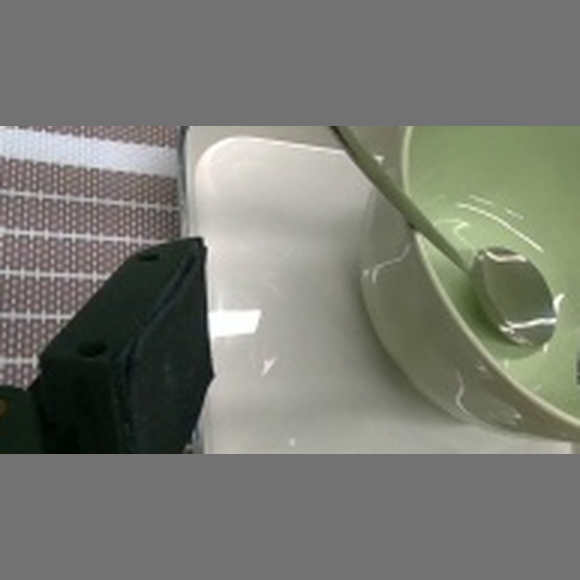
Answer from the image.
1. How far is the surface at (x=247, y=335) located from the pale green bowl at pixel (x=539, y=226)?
116 millimeters.
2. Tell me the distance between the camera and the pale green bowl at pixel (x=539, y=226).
234 millimeters.
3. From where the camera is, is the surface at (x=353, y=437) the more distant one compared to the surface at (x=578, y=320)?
No.
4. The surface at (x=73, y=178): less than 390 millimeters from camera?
Yes.
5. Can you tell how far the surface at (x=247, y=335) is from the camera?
201 millimeters.
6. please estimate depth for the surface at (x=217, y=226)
214 millimeters.
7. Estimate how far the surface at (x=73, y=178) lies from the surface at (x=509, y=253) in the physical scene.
148 millimeters.
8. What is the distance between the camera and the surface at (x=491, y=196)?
232 millimeters.
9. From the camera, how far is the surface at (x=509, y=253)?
228 millimeters.
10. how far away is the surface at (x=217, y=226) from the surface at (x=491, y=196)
99 millimeters.
